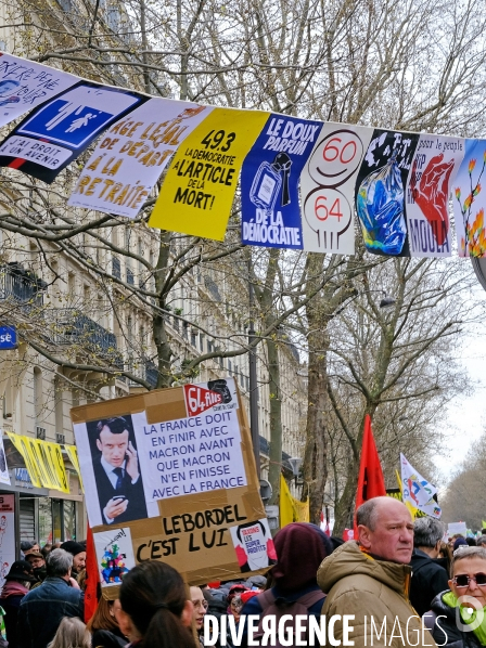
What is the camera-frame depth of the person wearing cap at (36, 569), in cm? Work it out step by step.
Edges: (32, 551), (39, 584)
Real size across the view ≈ 32.3 cm
Size in the image = √((39 - 32)² + (584 - 551)²) = 34 px
Focal length ≈ 1160 px
Distance from the camera = focal length × real size / size in the image = 1160 × 32.3 / 34 = 1102.0 cm
